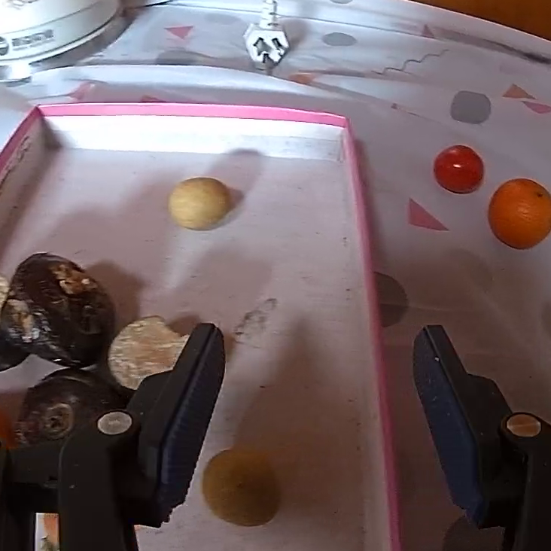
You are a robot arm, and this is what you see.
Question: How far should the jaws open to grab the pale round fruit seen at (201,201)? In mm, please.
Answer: about 29 millimetres

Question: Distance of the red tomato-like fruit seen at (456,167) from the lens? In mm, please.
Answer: about 266 millimetres

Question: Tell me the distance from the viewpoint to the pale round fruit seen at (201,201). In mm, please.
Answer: about 210 millimetres

